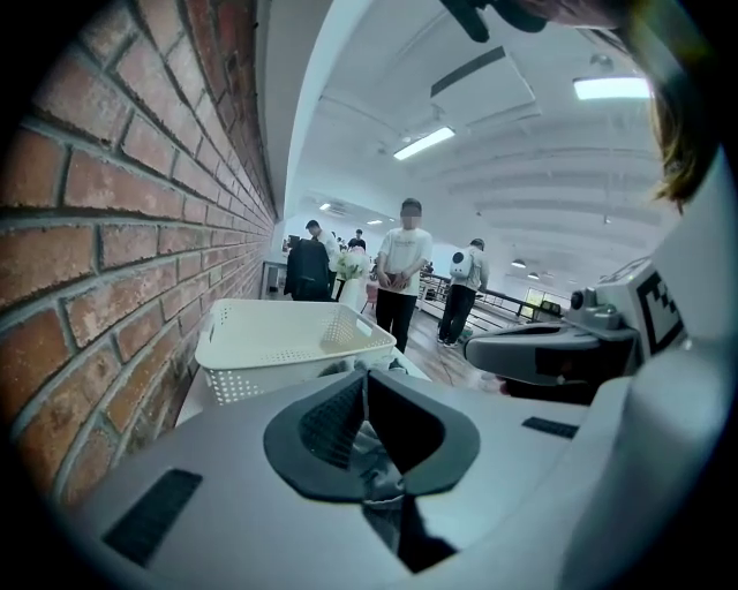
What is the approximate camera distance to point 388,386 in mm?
83

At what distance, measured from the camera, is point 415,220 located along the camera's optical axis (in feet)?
4.857

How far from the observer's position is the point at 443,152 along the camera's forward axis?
2.441 meters

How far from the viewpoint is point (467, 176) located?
2.887 metres

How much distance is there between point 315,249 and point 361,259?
1.477 metres

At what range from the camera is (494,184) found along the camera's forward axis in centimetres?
279.5

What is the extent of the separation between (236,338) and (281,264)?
5.780ft

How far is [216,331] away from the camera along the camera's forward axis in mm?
276

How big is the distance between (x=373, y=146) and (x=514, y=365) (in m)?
3.463

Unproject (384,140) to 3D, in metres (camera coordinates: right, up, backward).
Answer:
(0.276, 2.378, -2.215)

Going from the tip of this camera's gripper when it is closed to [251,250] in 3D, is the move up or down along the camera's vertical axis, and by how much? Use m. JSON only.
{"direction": "up", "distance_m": 0.315}

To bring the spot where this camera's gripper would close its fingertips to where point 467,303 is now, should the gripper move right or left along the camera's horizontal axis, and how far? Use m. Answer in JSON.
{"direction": "right", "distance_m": 1.449}

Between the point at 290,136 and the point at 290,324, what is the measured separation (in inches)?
24.88

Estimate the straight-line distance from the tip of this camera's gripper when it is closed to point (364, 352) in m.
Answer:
0.195

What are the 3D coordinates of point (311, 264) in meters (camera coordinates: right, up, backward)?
(-0.613, 0.291, -1.865)

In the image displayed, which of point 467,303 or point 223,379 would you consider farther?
point 467,303

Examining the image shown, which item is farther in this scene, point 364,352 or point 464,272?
point 464,272

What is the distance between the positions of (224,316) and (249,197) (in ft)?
2.053

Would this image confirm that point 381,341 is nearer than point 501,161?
Yes

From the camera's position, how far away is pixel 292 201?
2.789m

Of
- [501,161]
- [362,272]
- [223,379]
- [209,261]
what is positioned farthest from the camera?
[501,161]

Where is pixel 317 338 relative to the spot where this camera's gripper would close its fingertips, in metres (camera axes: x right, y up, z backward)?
(-0.159, -0.093, -0.399)

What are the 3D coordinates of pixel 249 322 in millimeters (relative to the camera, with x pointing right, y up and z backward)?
(-288, -78, -375)

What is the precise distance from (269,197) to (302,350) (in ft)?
4.526

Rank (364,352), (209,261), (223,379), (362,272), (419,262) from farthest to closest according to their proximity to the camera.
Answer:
(419,262)
(362,272)
(209,261)
(364,352)
(223,379)

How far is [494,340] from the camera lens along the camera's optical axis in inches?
4.47

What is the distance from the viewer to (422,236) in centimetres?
145.8
